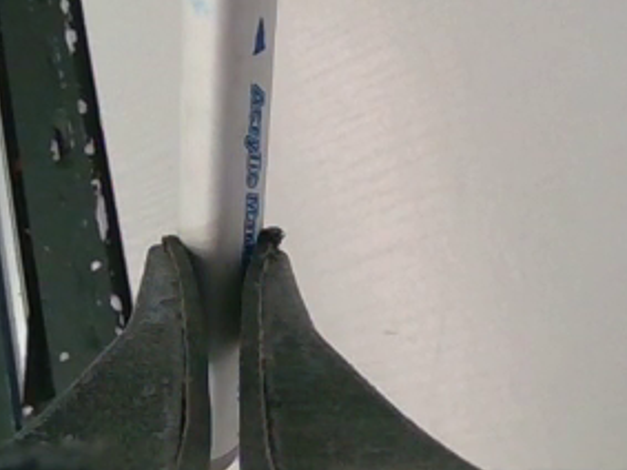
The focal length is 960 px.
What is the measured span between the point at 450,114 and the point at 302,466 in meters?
0.239

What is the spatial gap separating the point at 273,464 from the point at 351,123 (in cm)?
25.3

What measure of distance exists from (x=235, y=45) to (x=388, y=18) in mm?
202

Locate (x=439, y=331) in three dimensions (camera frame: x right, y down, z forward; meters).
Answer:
(0.038, 0.029, 0.301)

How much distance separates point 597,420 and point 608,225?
0.178 feet

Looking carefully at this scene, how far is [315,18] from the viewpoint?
32.8 centimetres

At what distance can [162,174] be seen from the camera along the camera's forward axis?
358mm

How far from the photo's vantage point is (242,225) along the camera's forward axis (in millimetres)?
133

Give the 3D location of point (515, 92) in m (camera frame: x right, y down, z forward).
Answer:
(0.061, -0.044, 0.292)

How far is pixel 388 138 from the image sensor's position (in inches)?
12.29

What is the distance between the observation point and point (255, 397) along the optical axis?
90mm

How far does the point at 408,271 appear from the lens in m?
0.307

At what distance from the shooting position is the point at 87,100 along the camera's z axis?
0.379 m

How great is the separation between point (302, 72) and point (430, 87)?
49 mm

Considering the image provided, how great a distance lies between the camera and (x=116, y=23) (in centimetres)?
37.4

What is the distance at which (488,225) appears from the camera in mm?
294

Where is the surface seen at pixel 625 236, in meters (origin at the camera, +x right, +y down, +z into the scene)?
(0.087, 0.000, 0.275)

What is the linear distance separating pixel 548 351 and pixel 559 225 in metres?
0.036
